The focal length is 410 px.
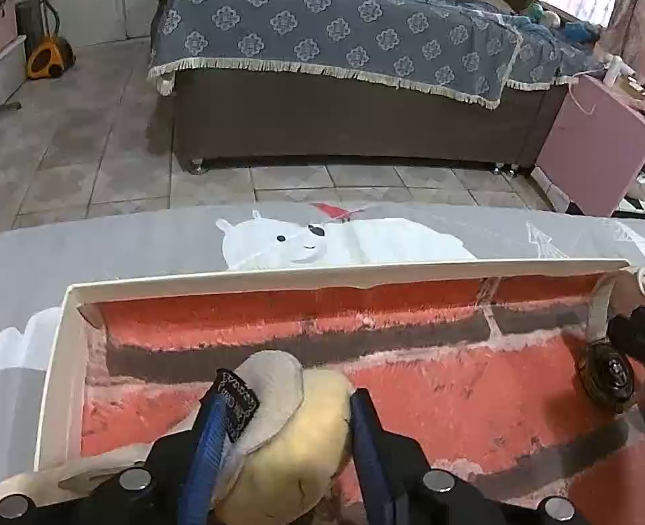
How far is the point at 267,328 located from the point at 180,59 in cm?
118.6

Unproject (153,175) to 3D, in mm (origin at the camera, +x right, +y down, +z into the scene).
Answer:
(-630, -340, 1459)

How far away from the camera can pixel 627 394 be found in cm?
17.1

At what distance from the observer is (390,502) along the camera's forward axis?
0.222 feet

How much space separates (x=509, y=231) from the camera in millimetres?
273

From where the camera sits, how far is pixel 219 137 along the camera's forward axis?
139.5 cm

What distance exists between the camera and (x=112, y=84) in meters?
2.046

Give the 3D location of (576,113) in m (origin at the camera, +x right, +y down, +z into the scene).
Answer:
(1.132, -0.679, 1.501)

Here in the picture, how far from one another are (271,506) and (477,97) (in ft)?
5.439

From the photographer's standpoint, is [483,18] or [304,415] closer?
[304,415]

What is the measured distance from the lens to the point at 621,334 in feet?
0.563

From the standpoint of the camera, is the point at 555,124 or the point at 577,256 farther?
the point at 555,124

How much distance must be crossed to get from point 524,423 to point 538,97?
1784 mm

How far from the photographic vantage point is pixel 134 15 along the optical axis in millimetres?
2463

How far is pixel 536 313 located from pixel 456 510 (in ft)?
0.627

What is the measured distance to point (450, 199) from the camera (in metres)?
1.628

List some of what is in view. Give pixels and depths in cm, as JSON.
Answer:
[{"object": "cream watch pillow", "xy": [291, 465], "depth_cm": 9.7}, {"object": "brick-lined tray", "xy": [57, 383], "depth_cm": 12.6}]

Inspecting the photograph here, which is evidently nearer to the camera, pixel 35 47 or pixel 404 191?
pixel 404 191
